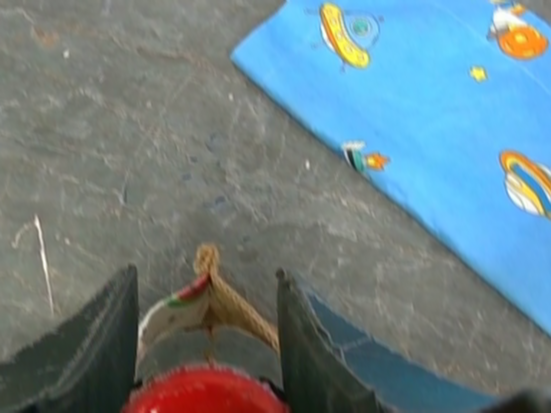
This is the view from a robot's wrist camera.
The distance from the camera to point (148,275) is 0.359 m.
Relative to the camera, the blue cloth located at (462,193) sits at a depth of 0.385 m.
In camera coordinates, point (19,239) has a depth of 0.355 m.
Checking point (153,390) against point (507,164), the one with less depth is point (153,390).
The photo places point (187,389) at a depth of 0.088 m.
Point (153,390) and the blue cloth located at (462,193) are 0.331 m apart.
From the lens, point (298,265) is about 0.372 m away.
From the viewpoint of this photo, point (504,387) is 0.366 m away.
